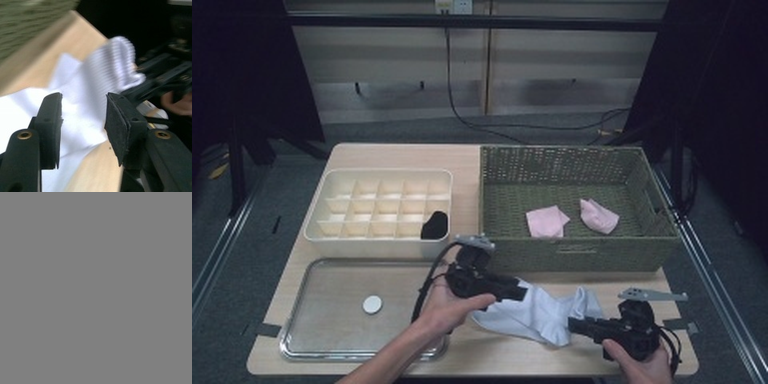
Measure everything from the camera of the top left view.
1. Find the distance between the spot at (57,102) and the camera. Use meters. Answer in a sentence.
That's 0.090 m.
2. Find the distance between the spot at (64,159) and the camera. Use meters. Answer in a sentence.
That's 0.179 m.
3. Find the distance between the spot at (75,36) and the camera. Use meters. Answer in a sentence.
That's 0.326 m.
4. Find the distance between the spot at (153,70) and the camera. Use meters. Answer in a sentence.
That's 0.227 m.
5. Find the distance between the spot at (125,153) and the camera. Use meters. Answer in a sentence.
That's 0.079 m.
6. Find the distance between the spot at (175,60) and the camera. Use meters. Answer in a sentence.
That's 0.229 m.
